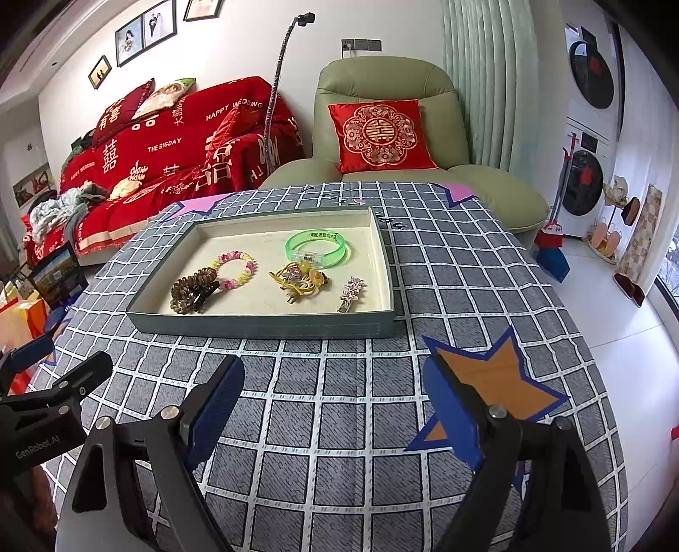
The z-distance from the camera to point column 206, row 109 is 119.4 cm.
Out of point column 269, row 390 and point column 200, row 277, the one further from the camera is point column 200, row 277.
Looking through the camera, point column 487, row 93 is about 77.9 cm away.
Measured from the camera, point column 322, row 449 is 15.9 cm away.
